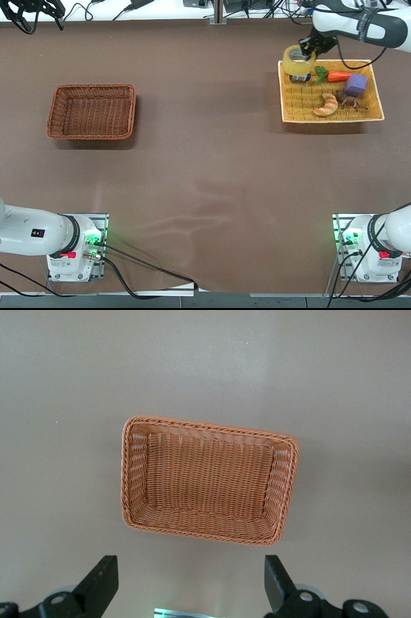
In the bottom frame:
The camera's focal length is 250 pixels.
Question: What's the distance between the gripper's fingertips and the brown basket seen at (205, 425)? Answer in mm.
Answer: 337

